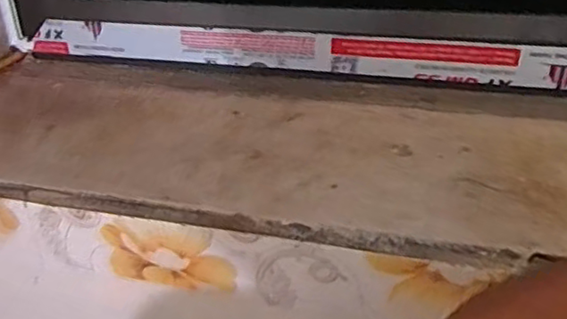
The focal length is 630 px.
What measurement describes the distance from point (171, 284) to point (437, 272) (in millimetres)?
155

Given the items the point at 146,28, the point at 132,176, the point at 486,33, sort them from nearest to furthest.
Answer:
the point at 132,176, the point at 486,33, the point at 146,28

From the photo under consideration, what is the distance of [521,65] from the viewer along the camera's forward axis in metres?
0.452

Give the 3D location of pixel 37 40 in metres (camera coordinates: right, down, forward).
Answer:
(-0.211, -0.102, 0.524)

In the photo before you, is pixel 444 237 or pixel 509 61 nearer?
pixel 444 237

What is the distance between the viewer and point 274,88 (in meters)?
0.481

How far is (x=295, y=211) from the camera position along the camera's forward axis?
357 mm

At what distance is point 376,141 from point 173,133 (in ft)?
0.441

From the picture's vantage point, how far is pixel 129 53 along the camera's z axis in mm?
509

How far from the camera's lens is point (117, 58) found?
519 mm

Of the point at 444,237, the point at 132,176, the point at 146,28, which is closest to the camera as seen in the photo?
the point at 444,237

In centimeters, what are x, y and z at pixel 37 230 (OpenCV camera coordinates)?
(-15.1, 4.4, 37.9)

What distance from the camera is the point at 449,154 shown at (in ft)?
1.320

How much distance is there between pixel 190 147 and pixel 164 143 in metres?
0.018

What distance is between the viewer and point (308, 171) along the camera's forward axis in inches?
15.35

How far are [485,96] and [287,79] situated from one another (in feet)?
0.471

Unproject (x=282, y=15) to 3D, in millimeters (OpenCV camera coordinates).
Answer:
(-1, -108, 474)

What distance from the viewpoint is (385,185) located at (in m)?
0.375

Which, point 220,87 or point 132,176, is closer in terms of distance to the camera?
point 132,176

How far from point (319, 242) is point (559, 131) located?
0.186m

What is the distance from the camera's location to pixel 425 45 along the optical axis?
0.462m

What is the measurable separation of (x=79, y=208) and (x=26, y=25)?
23.6cm

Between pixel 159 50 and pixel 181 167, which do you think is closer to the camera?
pixel 181 167
